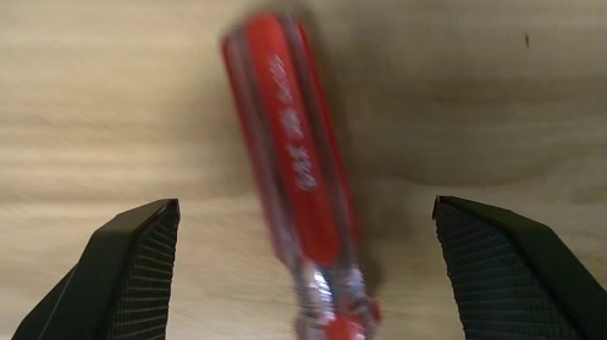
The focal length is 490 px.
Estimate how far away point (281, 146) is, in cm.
11.9
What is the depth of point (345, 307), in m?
0.120
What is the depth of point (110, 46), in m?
0.139
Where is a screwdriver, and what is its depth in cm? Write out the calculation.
Position in the image: (268, 59)
Edges: (273, 247), (356, 225)
Span in the image = sqrt((356 - 273)**2 + (247 - 225)**2) = 86 px
Actual span ~ 2.2 cm
Distance from the camera = focal length * actual span / span in the image = 490 * 2.2 / 86 = 12.5 cm
